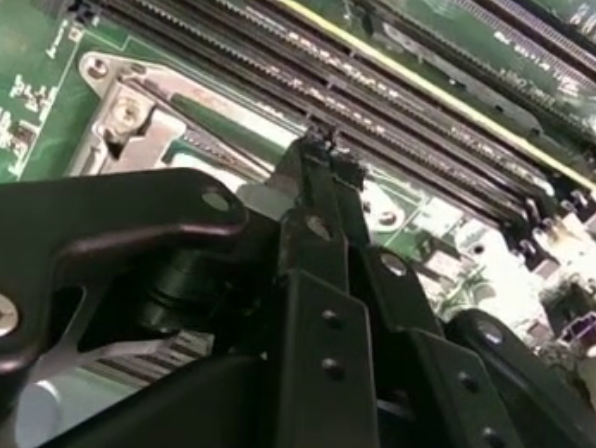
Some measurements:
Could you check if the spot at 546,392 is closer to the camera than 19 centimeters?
Yes.
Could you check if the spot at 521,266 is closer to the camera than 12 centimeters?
No.
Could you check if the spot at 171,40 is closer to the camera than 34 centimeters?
Yes.
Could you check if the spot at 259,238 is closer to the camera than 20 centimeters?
Yes.
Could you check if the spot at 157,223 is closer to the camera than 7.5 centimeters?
No.
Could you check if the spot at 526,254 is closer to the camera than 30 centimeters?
Yes.
